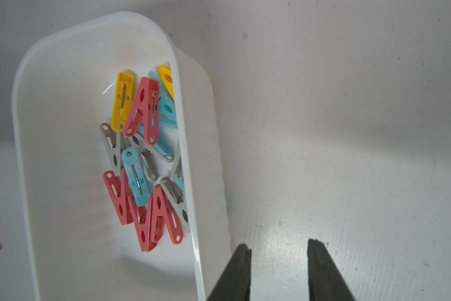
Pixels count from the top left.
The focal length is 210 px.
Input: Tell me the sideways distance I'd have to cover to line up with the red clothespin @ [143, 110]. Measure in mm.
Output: 107 mm to the left.
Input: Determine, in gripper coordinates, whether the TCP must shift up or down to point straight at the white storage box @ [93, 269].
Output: To aim directly at the white storage box @ [93, 269], the end effector must shift, in its own frame, down.
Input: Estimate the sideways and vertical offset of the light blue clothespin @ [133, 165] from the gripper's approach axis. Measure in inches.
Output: Move 4.8 in to the left and 1.3 in down.
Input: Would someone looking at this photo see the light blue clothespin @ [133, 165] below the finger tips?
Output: No.
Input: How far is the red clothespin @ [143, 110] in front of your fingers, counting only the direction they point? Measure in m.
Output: Something like 0.114 m.
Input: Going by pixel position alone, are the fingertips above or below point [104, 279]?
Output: In the photo, the fingertips are above point [104, 279].
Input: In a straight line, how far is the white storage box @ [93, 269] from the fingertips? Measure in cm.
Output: 20.8 cm in a straight line.
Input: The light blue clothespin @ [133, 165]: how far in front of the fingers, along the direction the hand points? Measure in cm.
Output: Still 10.0 cm.
